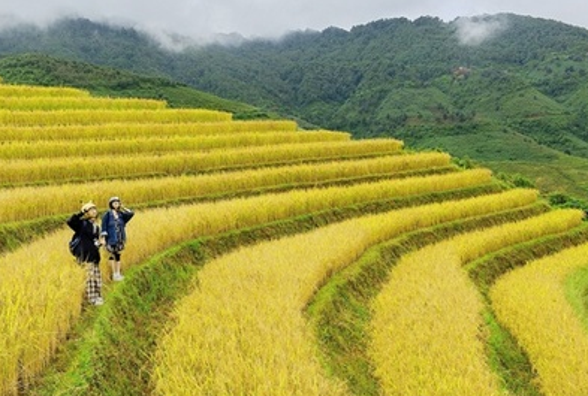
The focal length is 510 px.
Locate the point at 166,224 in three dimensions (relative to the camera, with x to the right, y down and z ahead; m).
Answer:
(-2.52, 0.54, 10.00)

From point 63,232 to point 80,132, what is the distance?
409 inches

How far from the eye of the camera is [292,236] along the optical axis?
12.4m

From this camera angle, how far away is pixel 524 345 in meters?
8.82

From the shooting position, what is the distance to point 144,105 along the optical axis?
86.6 feet

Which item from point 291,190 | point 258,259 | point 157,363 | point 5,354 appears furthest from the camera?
point 291,190

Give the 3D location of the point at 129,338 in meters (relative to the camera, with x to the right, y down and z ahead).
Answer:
(-1.92, 1.64, 5.77)

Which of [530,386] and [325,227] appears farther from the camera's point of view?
[325,227]

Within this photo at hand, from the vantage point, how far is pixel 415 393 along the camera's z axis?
566cm

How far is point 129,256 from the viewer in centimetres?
823

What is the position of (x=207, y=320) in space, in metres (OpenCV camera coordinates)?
(-1.09, 1.55, 6.30)

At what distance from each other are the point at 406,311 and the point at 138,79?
5101 cm

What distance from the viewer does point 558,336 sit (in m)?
8.70

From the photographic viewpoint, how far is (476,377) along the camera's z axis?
19.6 feet

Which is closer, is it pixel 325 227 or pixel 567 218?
pixel 325 227

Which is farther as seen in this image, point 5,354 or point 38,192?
point 38,192

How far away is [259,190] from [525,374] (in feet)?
32.6

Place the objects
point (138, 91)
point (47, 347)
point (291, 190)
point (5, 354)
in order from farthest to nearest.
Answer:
point (138, 91) > point (291, 190) > point (47, 347) > point (5, 354)

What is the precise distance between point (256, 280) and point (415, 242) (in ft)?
23.1

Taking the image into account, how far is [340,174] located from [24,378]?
1592 cm

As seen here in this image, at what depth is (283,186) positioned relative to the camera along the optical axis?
17.1m

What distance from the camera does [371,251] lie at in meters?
12.1

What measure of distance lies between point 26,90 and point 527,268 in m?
22.5
